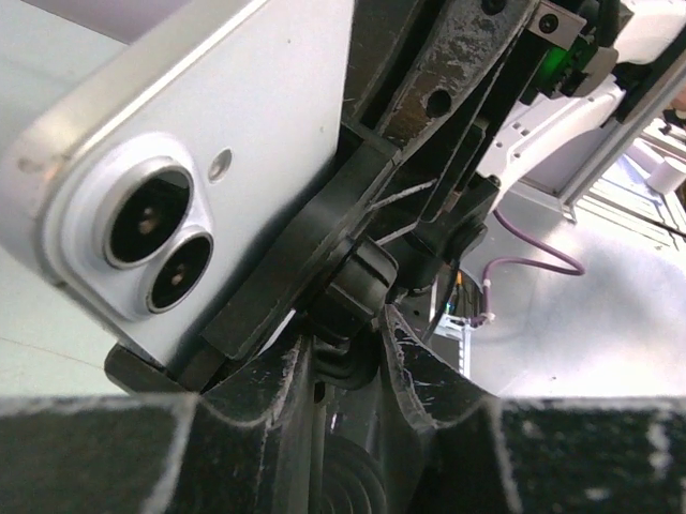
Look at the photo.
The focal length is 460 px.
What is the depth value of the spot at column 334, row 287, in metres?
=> 0.117 m.
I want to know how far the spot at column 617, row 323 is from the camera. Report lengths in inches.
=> 22.1 in.
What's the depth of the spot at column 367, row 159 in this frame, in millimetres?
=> 125 mm.
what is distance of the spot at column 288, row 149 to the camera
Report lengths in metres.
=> 0.095 m.
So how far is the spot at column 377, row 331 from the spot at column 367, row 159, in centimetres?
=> 4.6 cm.
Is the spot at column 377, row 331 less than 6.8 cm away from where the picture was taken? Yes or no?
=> No.
